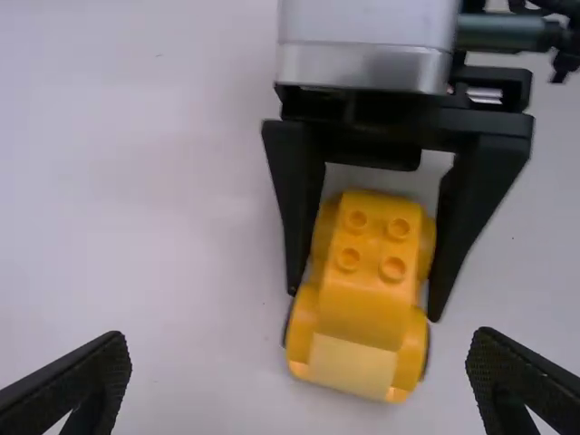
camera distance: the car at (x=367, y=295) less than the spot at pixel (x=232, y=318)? Yes
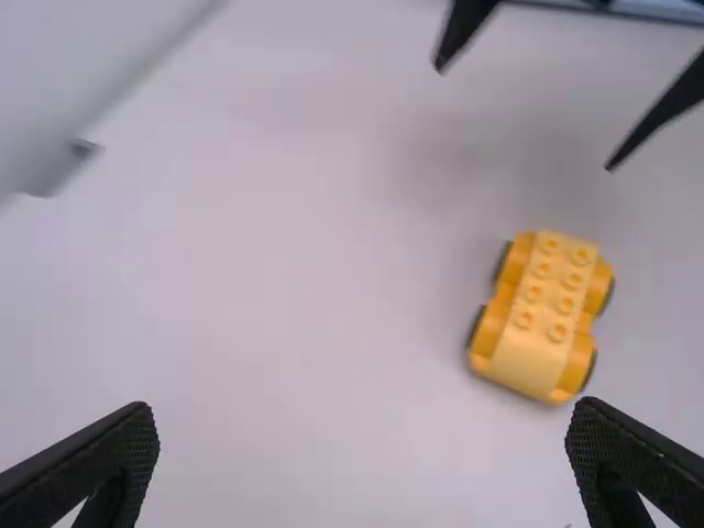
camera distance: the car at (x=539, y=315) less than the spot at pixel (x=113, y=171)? Yes
